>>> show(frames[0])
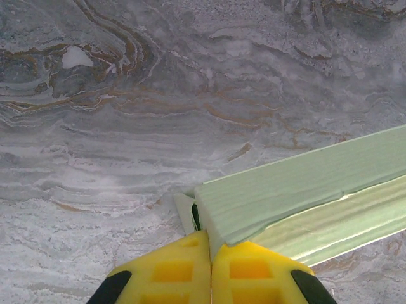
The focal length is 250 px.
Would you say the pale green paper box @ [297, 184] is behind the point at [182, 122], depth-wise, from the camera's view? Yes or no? No
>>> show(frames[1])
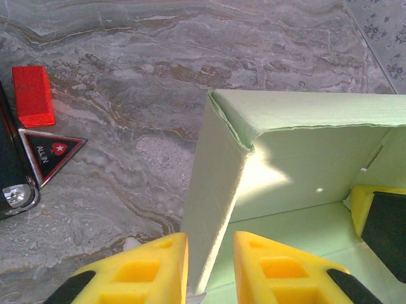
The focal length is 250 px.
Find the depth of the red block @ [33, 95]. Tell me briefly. Looks like 26.1 centimetres.
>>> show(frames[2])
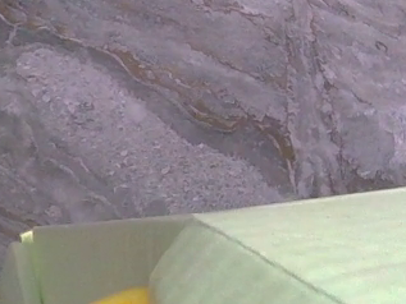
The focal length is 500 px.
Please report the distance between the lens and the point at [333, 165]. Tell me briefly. Around 32.2 centimetres.
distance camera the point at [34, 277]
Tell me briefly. About 15.5 centimetres.
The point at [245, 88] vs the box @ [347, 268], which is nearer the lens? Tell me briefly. The nearer one is the box @ [347, 268].
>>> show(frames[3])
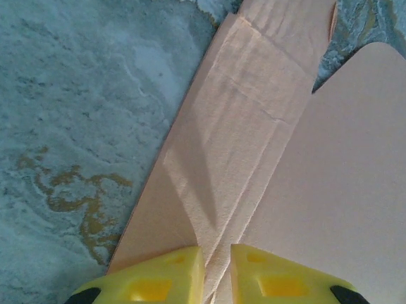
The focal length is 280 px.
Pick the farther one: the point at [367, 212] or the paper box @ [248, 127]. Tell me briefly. Probably the point at [367, 212].
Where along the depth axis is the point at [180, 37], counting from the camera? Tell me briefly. Its depth is about 7.5 centimetres.
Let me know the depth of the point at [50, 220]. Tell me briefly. Estimated at 7.1 centimetres.
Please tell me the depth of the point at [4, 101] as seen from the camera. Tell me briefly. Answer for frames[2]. I'd estimate 22.2 centimetres.
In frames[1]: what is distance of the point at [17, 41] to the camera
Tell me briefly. I'd say 30.1 centimetres.
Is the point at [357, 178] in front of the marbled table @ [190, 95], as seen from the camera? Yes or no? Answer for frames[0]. Yes
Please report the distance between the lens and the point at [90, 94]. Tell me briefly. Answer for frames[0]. The point at [90, 94] sits about 19.0 centimetres away.
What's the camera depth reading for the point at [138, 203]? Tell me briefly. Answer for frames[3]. It's about 8.0 centimetres away.
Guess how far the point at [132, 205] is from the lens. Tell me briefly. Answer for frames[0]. 18.9 centimetres from the camera.
